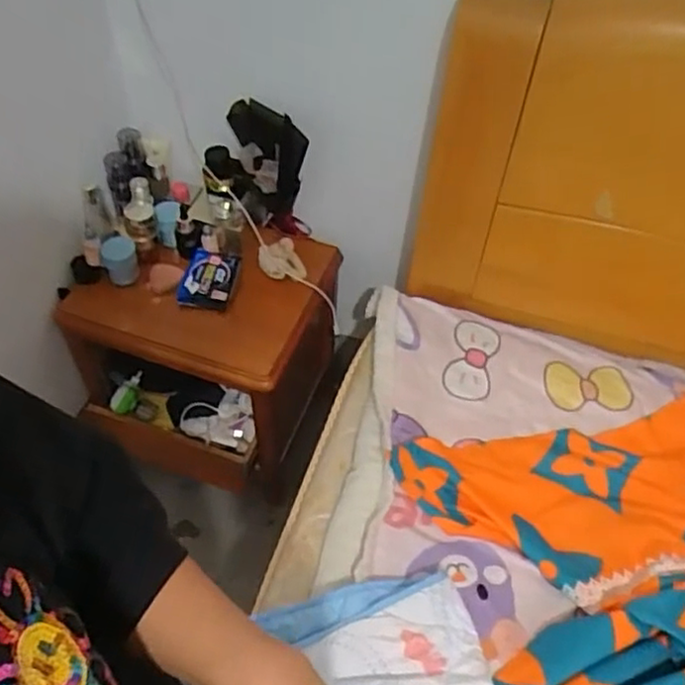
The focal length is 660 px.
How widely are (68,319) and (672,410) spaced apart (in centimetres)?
109.1

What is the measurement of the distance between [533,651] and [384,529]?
248 mm

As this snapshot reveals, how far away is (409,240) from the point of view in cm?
131.7

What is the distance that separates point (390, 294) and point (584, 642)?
67.2cm

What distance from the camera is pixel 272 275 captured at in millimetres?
1324

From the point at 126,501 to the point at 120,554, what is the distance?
3.4 cm

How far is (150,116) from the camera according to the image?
1.28 meters

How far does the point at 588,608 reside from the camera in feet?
2.96

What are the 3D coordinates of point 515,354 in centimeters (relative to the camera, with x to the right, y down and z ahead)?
(31.2, 2.2, 119.4)

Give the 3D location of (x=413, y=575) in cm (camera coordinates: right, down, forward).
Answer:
(9.8, 32.2, 91.4)

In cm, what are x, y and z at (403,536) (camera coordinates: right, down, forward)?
(8.9, 28.1, 96.1)

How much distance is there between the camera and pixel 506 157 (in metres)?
1.07

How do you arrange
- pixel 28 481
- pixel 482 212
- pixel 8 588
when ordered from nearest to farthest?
1. pixel 8 588
2. pixel 28 481
3. pixel 482 212

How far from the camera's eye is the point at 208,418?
1.35 metres

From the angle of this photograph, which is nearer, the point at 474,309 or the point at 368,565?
the point at 368,565

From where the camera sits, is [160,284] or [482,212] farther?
[160,284]

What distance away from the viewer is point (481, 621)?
909 millimetres

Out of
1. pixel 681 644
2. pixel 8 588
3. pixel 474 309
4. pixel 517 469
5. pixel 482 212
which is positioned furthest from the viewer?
pixel 474 309

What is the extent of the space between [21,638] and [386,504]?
0.75 m

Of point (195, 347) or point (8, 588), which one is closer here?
point (8, 588)

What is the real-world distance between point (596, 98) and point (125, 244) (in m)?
0.88

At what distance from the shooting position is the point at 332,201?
135.9 cm

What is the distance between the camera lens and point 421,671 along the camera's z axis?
2.641 ft
